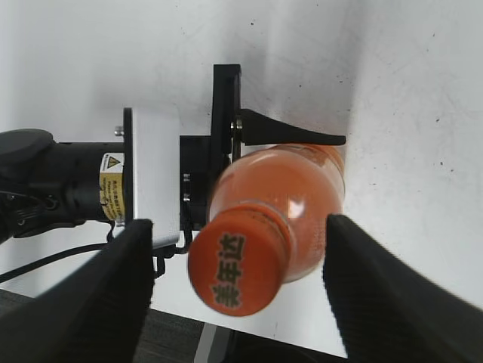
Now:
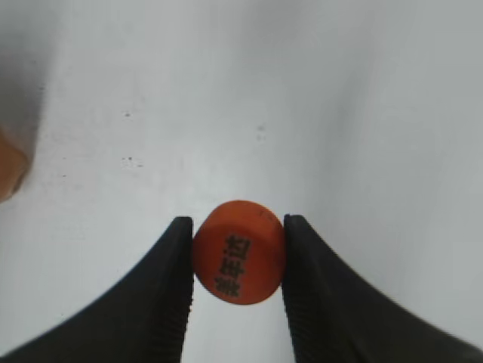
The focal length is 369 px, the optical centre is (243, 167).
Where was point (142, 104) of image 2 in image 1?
[455, 108]
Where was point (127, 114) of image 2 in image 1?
[437, 119]
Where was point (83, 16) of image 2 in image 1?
[396, 31]
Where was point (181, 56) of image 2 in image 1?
out of view
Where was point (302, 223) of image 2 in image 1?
on the gripper
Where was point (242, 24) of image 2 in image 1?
out of view
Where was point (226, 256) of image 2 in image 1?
moved
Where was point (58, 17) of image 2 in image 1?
[371, 37]
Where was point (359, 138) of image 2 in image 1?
out of view
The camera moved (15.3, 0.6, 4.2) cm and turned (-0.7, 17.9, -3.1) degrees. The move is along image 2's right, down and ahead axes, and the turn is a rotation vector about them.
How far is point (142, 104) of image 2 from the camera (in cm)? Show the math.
In image 1: (455, 108)
Lens distortion: small
Corrected for the turn = (455, 108) rotated by (0.7, -17.9, 3.1) degrees = (324, 118)
Shift in x = 324 - 142 = 182 px
Pixels from centre = 324 - 243 = 81 px
Depth = (focal length * move right - pixels from centre * move ahead) / shift = (369 * 15.3 - 81 * 4.2) / 182 = (5645.7 - 340.2) / 182 = 5305.5 / 182 = 29.2 cm
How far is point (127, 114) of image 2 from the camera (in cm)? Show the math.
In image 1: (437, 119)
Lens distortion: small
Corrected for the turn = (437, 119) rotated by (0.7, -17.9, 3.1) degrees = (309, 126)
Shift in x = 309 - 127 = 182 px
Pixels from centre = 309 - 243 = 66 px
Depth = (focal length * move right - pixels from centre * move ahead) / shift = (369 * 15.3 - 66 * 4.2) / 182 = (5645.7 - 277.2) / 182 = 5368.5 / 182 = 29.5 cm
